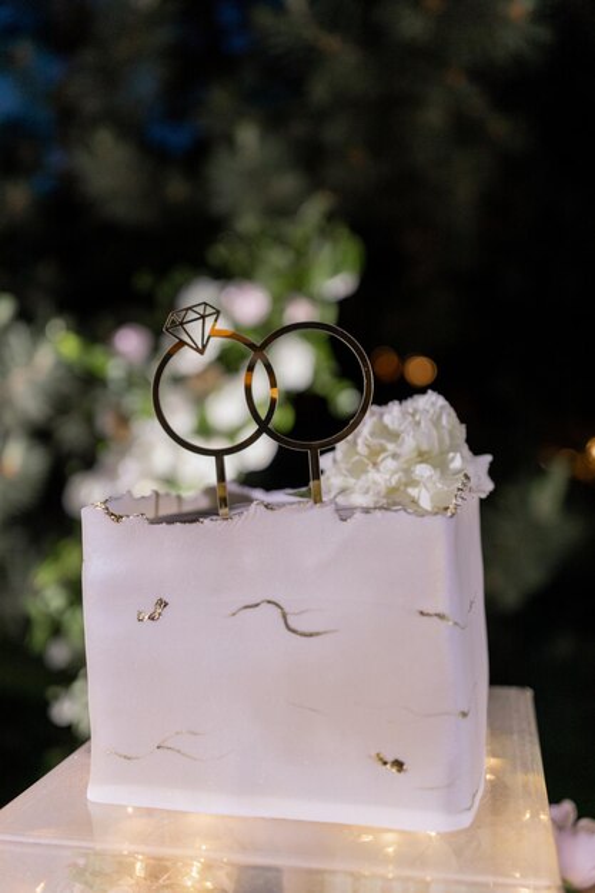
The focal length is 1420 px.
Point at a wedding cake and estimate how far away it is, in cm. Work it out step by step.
Position in the image: (297, 639)
Edges: (92, 751), (477, 541)
Apparent size = sqrt((477 - 92)^2 + (751 - 541)^2) = 439 px
Actual size ≈ 22.3 cm
Depth = focal length * actual size / apparent size = 1420 * 22.3 / 439 = 72.1 cm
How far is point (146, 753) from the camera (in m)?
0.747
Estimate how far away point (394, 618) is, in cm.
70.5
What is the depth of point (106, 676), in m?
0.749
